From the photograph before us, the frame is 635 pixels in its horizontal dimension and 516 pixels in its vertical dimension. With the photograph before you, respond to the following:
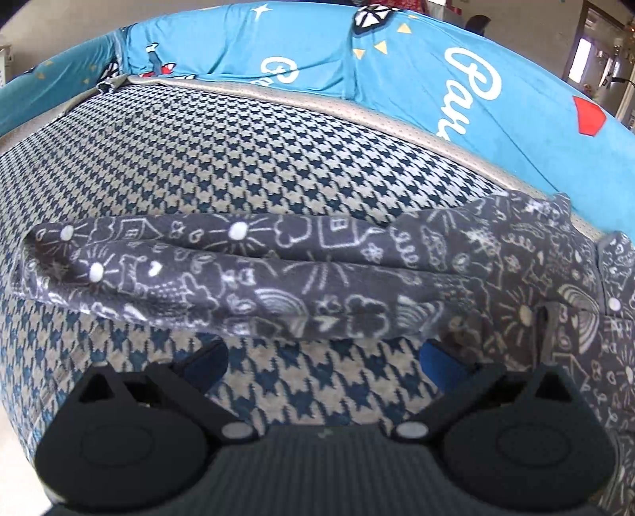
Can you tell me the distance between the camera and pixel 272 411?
15.3 cm

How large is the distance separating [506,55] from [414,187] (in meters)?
0.253

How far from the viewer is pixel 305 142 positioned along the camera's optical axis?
318 millimetres

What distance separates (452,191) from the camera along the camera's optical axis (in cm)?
28.5

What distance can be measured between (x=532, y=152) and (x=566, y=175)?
6.0cm

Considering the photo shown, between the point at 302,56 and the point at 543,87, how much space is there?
0.357 meters

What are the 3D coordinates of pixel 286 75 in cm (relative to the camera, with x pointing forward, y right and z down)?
(40.2, -6.2, -32.4)

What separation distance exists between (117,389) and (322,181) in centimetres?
25.2

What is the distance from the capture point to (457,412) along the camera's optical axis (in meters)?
0.065

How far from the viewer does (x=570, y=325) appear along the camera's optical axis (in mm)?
177

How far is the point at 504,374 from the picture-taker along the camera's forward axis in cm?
7.9

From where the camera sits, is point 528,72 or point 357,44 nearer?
point 528,72

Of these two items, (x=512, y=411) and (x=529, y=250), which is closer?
(x=512, y=411)

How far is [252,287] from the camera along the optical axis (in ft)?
0.595

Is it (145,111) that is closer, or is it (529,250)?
(529,250)

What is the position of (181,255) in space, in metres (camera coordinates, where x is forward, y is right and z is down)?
(0.184, -0.097, -0.012)

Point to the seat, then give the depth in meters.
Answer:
(237, 158), 0.295 meters

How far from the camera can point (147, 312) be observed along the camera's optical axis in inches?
6.67
